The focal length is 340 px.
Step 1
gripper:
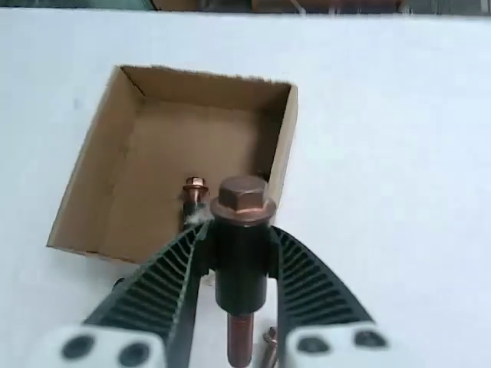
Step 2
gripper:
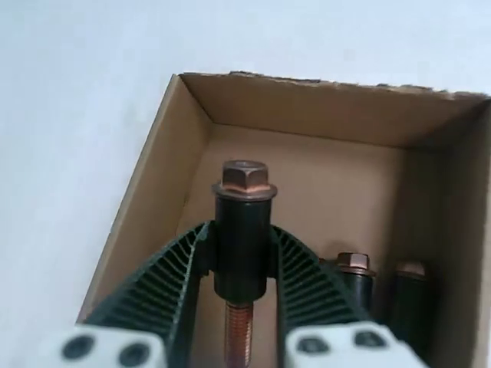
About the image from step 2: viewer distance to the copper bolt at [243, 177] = 12 centimeters
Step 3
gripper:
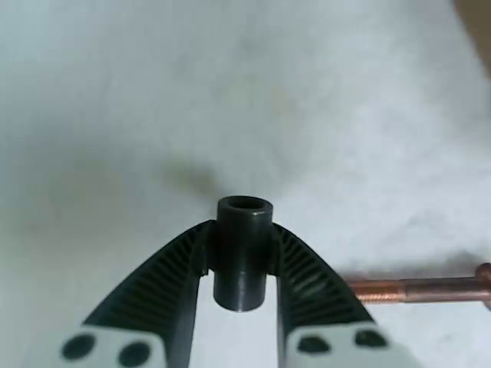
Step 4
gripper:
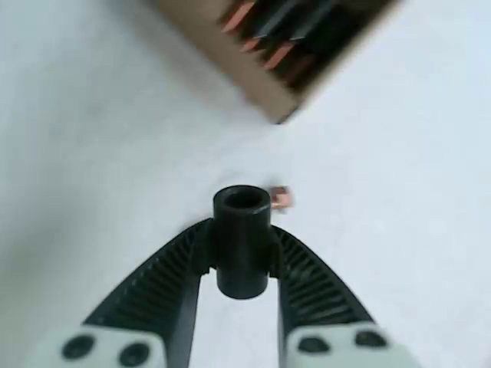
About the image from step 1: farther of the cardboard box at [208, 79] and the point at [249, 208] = the cardboard box at [208, 79]
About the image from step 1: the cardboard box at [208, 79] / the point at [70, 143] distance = 16 centimeters
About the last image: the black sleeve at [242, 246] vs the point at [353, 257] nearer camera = the black sleeve at [242, 246]
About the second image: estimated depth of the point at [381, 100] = 17 centimeters
